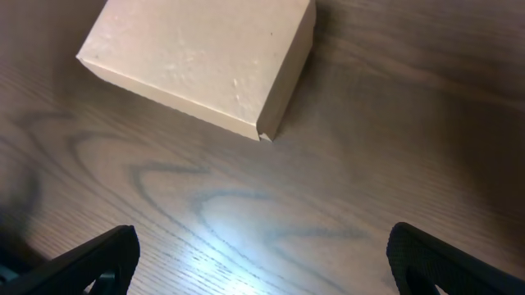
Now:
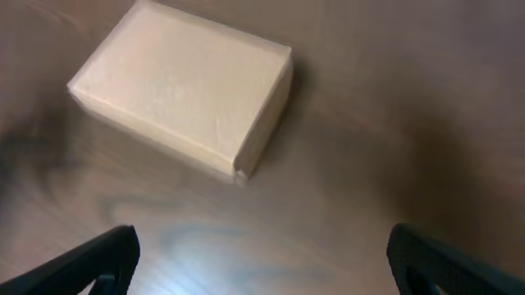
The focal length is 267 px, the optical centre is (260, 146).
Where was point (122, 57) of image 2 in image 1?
[127, 20]
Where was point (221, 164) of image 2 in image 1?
[244, 128]
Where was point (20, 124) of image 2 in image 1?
[43, 99]
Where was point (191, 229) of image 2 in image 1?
[219, 193]
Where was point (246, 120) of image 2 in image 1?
[266, 79]
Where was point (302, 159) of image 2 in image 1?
[328, 115]
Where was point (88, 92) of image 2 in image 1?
[98, 62]
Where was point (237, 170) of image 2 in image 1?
[260, 134]
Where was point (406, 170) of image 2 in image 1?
[445, 120]
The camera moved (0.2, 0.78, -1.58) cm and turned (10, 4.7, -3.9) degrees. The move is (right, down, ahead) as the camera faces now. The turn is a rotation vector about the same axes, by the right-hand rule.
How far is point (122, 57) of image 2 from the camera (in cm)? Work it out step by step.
Same point in image 1: (127, 20)
Lens distortion: small
Corrected for the turn = (127, 20) rotated by (-10, -4.7, 3.9) degrees = (116, 60)
Parallax in x = 116 - 122 = -6 px, too small to triangulate
Depth by eye: about 28.0 cm
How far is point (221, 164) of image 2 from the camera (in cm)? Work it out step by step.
Same point in image 1: (244, 128)
Lens distortion: small
Corrected for the turn = (244, 128) rotated by (-10, -4.7, 3.9) degrees = (221, 173)
Parallax in y = 173 - 164 = 9 px, too small to triangulate
Depth by eye: about 25.3 cm
